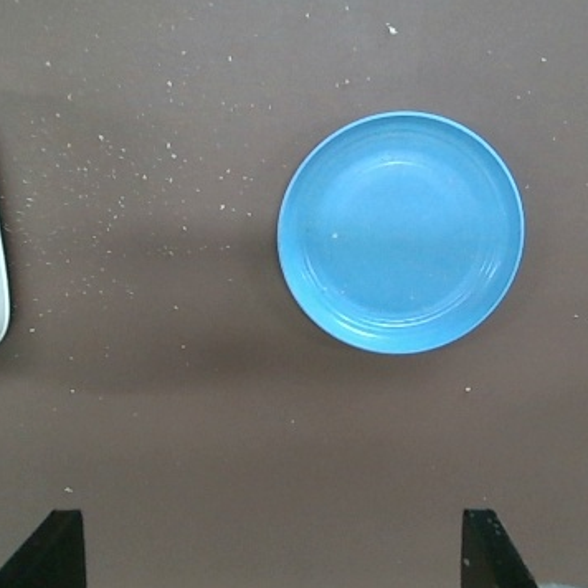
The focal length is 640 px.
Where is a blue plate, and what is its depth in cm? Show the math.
Pixel: (400, 223)
Edges: (278, 232), (522, 232)
Size in pixels = 522 - 278 = 244 px
True size ≈ 19.7 cm
Distance = focal length × true size / size in pixels = 640 × 19.7 / 244 = 51.7 cm
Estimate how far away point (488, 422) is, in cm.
58.5
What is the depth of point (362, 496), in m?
0.602
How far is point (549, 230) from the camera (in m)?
0.541
